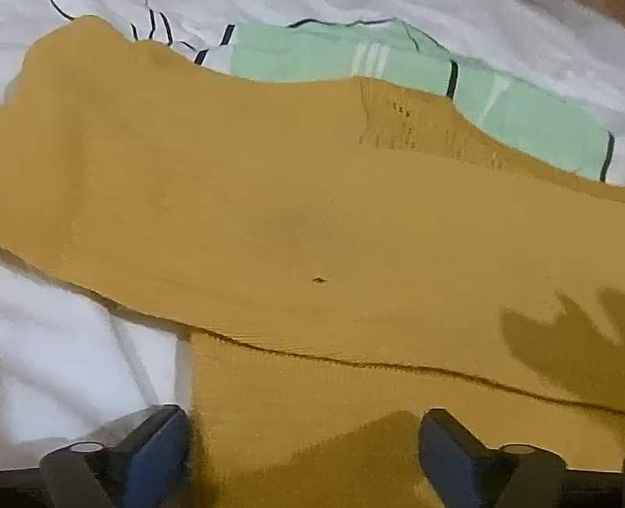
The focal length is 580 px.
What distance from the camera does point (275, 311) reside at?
0.168 meters

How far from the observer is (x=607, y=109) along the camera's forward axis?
405 mm

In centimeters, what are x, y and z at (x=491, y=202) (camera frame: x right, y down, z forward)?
(7.8, -2.3, 24.7)

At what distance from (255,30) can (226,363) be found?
0.230m

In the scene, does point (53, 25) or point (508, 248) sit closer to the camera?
point (508, 248)

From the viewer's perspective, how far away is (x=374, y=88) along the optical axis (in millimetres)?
301

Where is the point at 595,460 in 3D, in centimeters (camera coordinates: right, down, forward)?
(9.1, 6.5, 16.2)

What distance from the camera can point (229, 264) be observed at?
0.574 feet

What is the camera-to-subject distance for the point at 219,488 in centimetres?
12.6

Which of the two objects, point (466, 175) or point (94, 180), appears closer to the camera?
point (94, 180)

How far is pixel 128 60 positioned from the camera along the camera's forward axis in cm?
22.2

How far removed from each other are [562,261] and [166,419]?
0.180 m

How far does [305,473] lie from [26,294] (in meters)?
0.089

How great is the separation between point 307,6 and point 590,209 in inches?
9.14

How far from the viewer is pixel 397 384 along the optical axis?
163mm

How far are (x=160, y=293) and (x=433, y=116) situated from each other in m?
0.198

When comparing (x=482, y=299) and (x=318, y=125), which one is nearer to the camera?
(x=482, y=299)

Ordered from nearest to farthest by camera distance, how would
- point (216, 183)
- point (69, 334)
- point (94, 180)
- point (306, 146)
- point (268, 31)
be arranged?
point (69, 334) → point (94, 180) → point (216, 183) → point (306, 146) → point (268, 31)

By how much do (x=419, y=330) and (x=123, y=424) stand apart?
94 millimetres

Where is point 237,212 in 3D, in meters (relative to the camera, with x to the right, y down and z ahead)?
(-0.025, -0.014, 0.194)

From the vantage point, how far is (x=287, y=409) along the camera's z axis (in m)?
0.146

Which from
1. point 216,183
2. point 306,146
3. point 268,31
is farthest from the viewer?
point 268,31

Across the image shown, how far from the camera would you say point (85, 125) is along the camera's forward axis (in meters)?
0.186
